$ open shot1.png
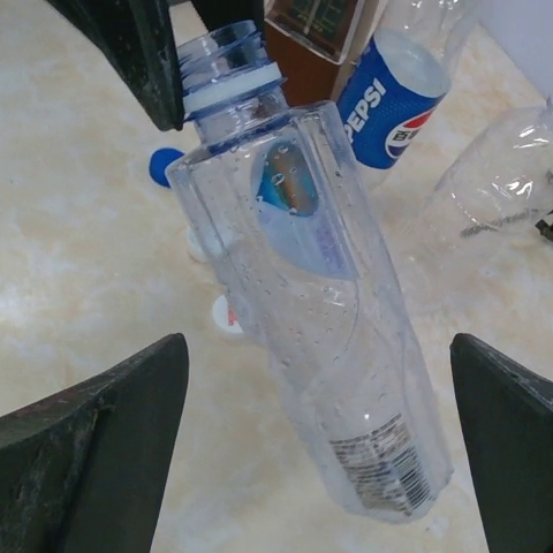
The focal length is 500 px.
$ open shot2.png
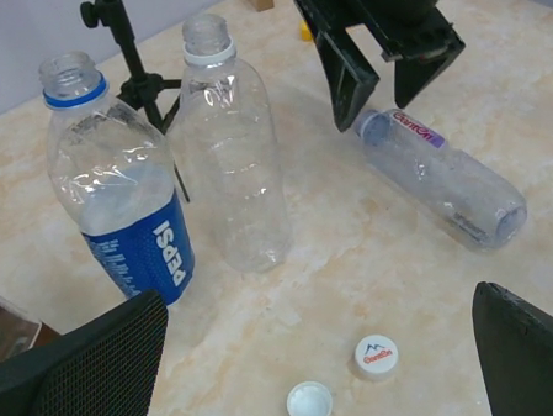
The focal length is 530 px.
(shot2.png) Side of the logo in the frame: left.
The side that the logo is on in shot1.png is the right.
